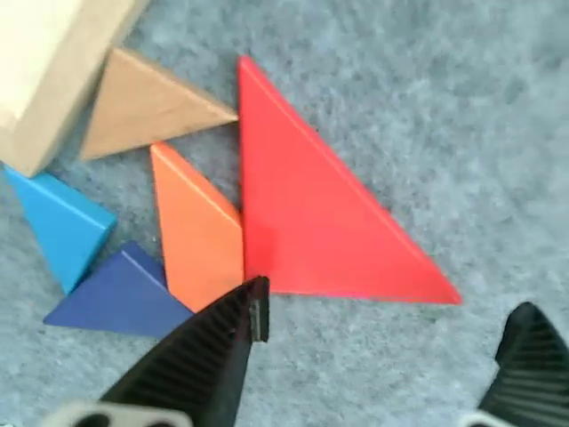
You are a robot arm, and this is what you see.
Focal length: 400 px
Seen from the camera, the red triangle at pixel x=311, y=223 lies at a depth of 4.7 in.
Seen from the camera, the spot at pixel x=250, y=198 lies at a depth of 4.6 in.
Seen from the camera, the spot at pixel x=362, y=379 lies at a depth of 6.1 in.
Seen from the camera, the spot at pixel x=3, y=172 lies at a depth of 5.0 in.
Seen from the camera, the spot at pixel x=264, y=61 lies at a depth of 4.3 in.
